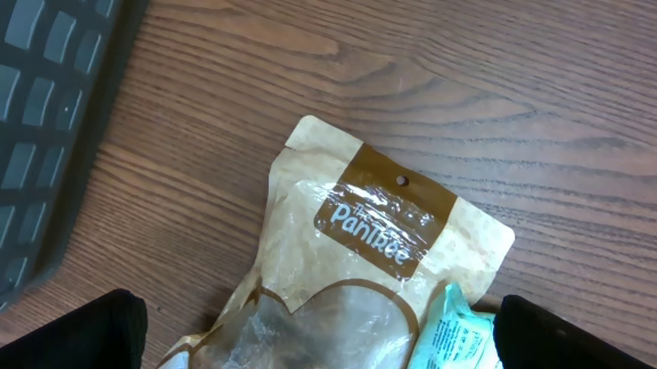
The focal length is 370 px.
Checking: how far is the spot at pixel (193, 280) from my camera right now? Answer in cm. 26 cm
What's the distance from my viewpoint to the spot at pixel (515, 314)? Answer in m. 0.09 m
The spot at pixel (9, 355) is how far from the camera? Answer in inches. 2 in
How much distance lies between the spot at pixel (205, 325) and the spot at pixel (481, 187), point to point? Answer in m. 0.21 m
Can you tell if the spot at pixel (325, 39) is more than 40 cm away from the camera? nope
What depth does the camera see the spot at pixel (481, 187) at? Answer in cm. 24 cm
